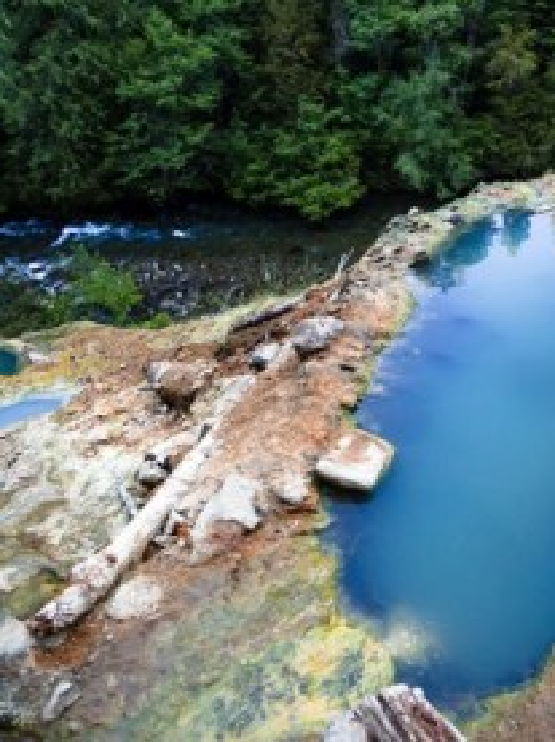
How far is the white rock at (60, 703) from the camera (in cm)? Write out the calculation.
Edge pixels: (41, 717), (75, 683)
True size ≈ 30.5 cm
Size in the image = √((75 - 41)² + (717 - 683)²) = 48 px
Focal length ≈ 740 px
Depth = focal length × true size / size in the image = 740 × 30.5 / 48 = 470.2 cm
